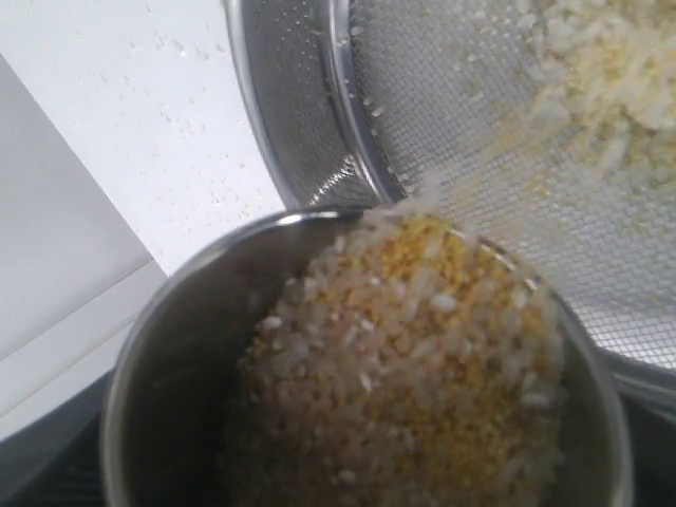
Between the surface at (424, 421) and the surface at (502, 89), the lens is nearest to the surface at (424, 421).
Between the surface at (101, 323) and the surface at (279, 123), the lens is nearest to the surface at (279, 123).
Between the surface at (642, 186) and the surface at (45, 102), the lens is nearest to the surface at (642, 186).
